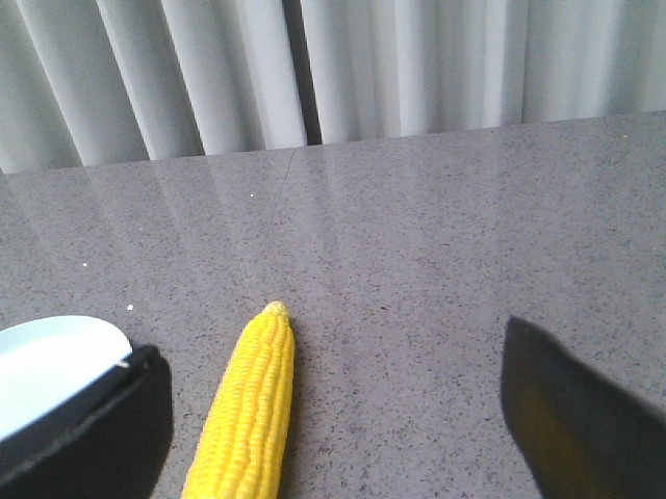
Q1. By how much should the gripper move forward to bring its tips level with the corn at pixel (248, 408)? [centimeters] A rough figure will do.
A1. 15 cm

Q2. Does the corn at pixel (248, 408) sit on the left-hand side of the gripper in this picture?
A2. yes

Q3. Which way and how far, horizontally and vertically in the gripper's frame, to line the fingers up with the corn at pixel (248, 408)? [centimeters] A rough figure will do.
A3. left: 5 cm, then down: 13 cm

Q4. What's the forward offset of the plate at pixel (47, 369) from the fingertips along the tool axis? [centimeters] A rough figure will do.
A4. 25 cm

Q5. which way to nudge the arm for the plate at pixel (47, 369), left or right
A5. left

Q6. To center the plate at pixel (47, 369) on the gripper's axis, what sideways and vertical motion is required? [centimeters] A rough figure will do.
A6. left: 23 cm, then down: 17 cm

